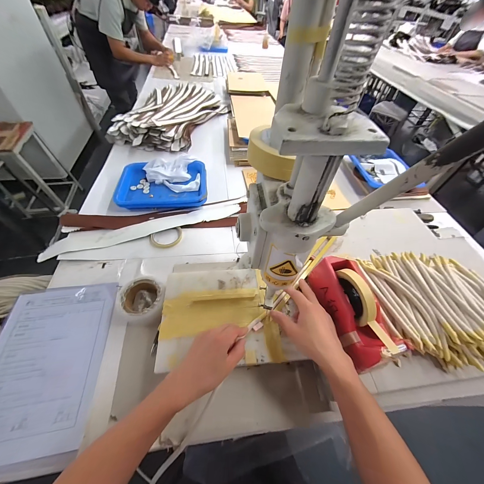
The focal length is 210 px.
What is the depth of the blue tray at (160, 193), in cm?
73.1
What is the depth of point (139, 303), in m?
0.456
